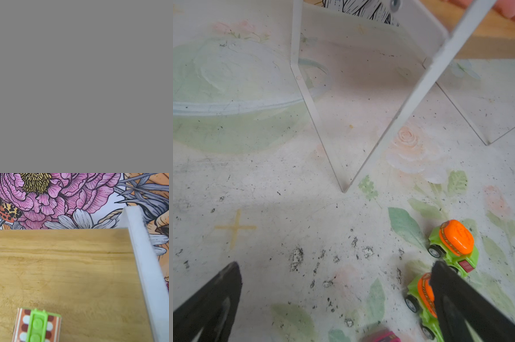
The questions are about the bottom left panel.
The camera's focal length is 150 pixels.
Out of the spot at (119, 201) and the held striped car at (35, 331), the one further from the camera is the spot at (119, 201).
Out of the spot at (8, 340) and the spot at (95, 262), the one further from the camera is the spot at (95, 262).
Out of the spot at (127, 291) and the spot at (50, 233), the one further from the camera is the spot at (50, 233).
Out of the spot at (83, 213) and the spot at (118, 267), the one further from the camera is the spot at (83, 213).
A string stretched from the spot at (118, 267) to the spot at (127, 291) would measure 2.3cm.
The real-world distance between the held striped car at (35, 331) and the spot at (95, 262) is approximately 8.9cm.
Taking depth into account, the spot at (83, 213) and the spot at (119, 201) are 7.6cm apart.
